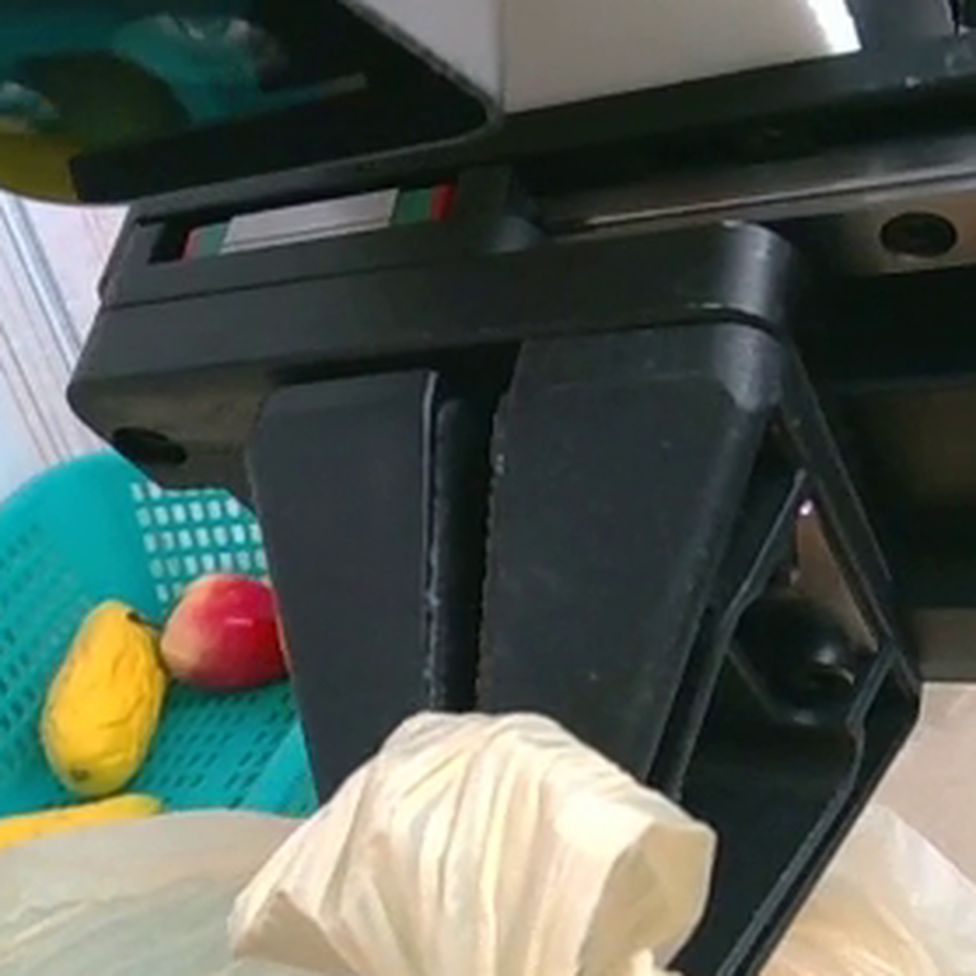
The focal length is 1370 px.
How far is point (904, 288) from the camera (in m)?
0.117
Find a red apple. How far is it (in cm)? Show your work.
Position in the image: (222, 627)
Edges: (223, 575), (223, 690)
Size in pixels = 690 - 575 = 115 px
Real size: about 5.5 cm
Depth = focal length * real size / size in pixels = 1370 * 5.5 / 115 = 65.5 cm
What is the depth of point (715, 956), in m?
0.125
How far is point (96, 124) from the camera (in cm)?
8.8
